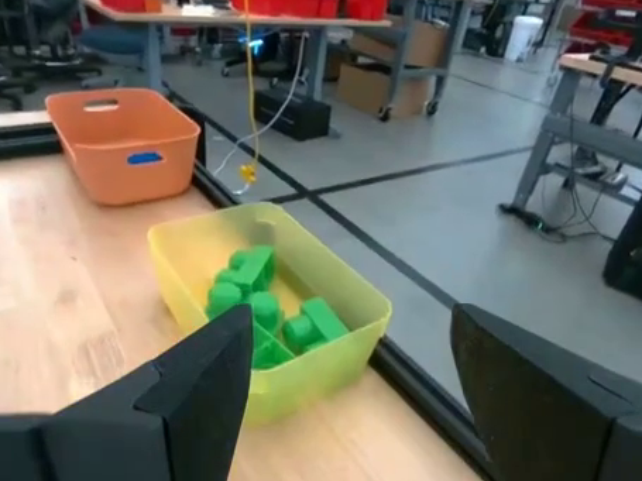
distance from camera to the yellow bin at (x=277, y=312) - 14.3 inches.
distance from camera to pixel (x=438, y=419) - 12.5 inches.
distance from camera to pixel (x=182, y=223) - 15.3 inches.
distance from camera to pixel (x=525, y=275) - 79.5 inches.
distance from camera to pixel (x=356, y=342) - 12.1 inches.
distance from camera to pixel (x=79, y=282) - 15.8 inches.
